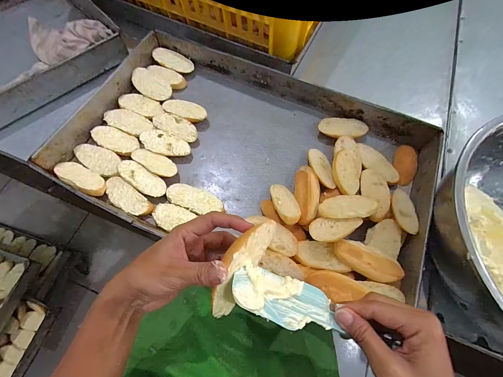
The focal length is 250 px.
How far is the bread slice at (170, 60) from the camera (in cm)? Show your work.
Edge pixels: (152, 52), (194, 69)
True span ≈ 9.9 cm
Span in pixels = sqrt((194 - 152)^2 + (69 - 52)^2) = 45 px
Depth = focal length * true span / span in pixels = 250 * 9.9 / 45 = 55.0 cm
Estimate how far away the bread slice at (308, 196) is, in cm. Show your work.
Edge pixels: (307, 166), (307, 226)
True span ≈ 10.0 cm
Span in pixels = 226 - 166 = 60 px
Depth = focal length * true span / span in pixels = 250 * 10.0 / 60 = 41.7 cm
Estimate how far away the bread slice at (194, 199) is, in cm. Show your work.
Edge pixels: (167, 187), (223, 211)
True span ≈ 10.3 cm
Span in pixels = sqrt((223 - 167)^2 + (211 - 187)^2) = 61 px
Depth = focal length * true span / span in pixels = 250 * 10.3 / 61 = 42.2 cm
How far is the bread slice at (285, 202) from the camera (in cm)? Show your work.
Edge pixels: (274, 184), (296, 223)
True span ≈ 7.4 cm
Span in pixels = sqrt((296 - 274)^2 + (223 - 184)^2) = 45 px
Depth = focal length * true span / span in pixels = 250 * 7.4 / 45 = 41.1 cm
